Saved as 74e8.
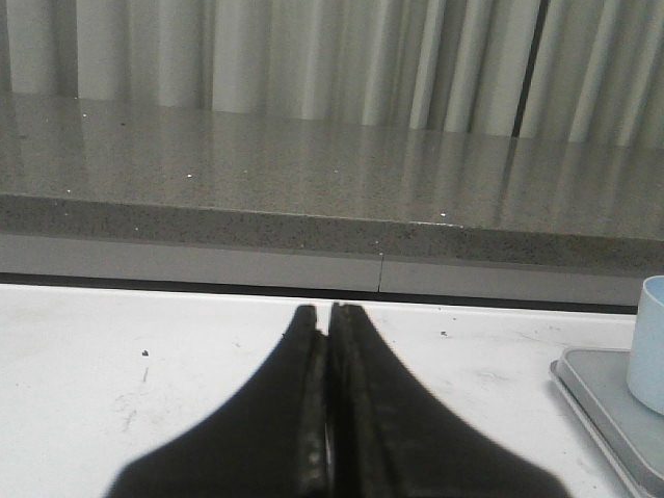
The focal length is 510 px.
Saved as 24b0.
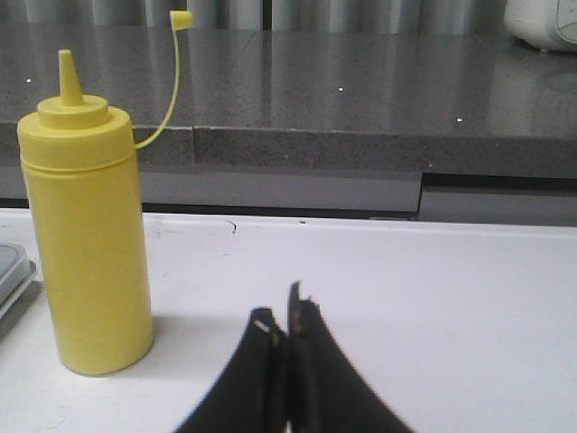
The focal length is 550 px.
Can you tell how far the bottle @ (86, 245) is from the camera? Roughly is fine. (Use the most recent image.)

0.31 m

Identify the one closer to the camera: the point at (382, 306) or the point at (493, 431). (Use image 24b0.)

the point at (493, 431)

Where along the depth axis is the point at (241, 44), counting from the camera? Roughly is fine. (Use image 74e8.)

0.92 m

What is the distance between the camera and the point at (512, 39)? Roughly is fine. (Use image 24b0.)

0.96 m

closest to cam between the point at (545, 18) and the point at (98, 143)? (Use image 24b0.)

the point at (98, 143)

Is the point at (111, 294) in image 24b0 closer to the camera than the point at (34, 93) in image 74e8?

yes

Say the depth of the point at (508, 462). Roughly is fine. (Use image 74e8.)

0.06 m

